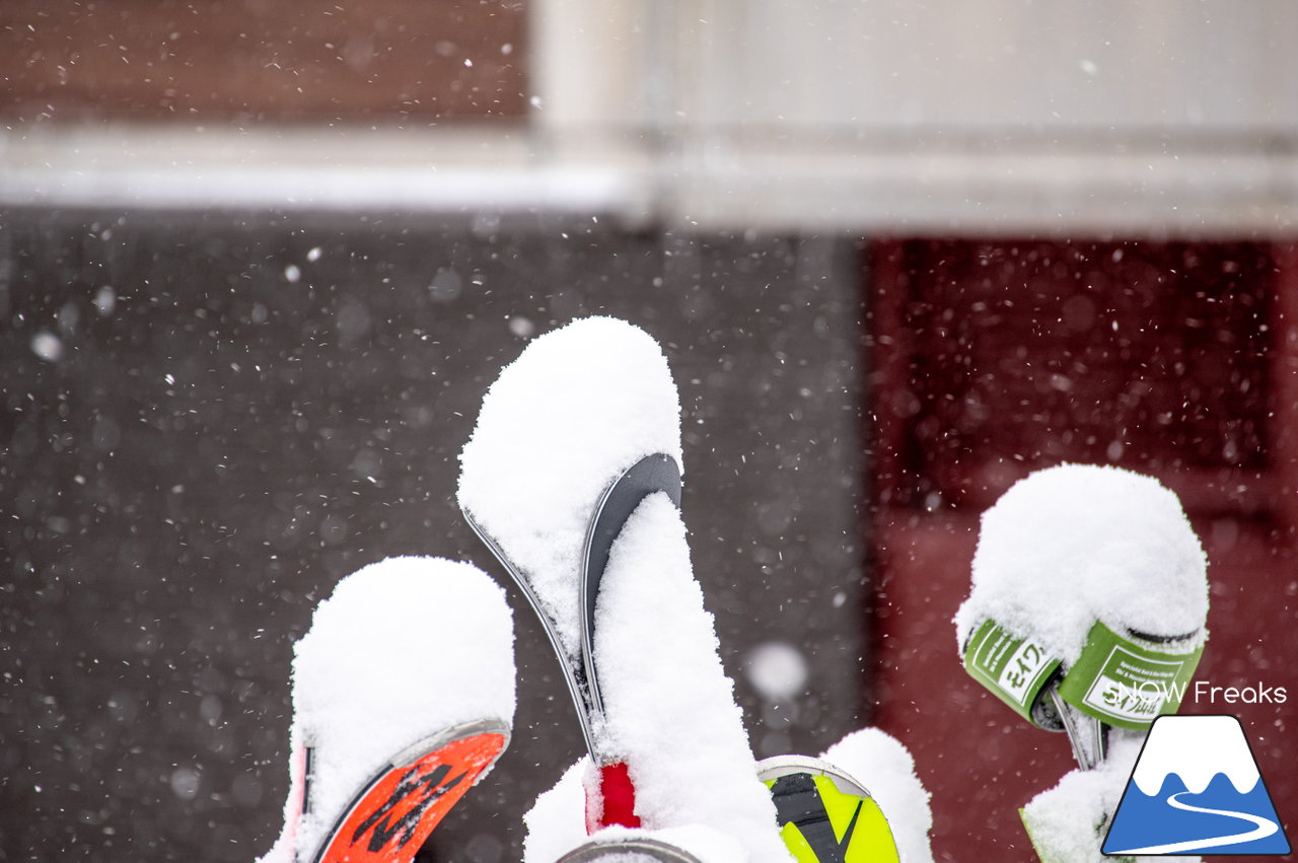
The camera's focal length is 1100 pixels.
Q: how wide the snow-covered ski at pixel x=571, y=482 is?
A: 5.0 inches
